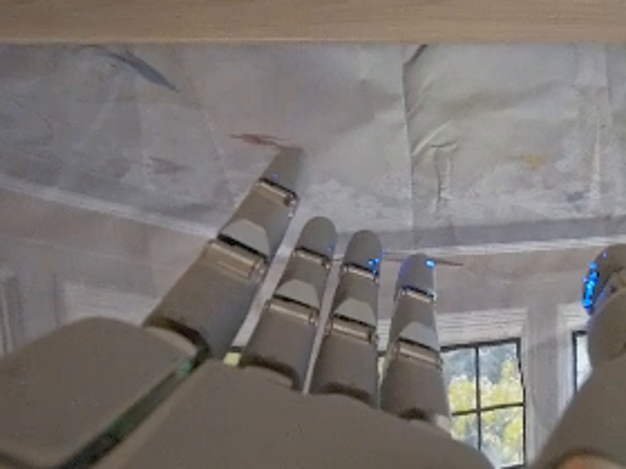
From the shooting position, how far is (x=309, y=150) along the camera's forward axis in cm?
50.4

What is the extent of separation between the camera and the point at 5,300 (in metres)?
0.488

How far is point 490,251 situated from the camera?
50.8 cm

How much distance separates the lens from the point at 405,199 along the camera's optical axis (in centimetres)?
50.9

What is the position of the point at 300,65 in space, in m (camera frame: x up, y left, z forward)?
(0.150, 0.007, 0.507)

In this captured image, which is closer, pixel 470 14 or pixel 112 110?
pixel 470 14

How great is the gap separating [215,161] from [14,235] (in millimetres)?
182

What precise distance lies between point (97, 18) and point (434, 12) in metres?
0.274

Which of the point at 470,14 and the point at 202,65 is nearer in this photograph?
the point at 470,14

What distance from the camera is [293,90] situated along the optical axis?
0.506 m

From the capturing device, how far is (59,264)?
490 mm

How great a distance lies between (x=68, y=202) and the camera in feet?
1.613

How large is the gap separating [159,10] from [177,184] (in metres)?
0.136

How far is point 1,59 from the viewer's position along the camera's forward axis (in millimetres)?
487

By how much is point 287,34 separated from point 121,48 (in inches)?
5.81

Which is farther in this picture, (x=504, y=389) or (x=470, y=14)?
(x=504, y=389)

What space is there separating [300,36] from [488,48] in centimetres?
19.7

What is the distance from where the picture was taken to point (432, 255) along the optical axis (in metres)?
0.506

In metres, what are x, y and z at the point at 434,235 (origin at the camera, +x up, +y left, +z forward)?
(-0.002, -0.130, 0.508)

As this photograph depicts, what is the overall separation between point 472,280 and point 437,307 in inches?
1.86

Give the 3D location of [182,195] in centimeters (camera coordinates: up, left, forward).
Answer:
(3.1, 11.7, 49.4)
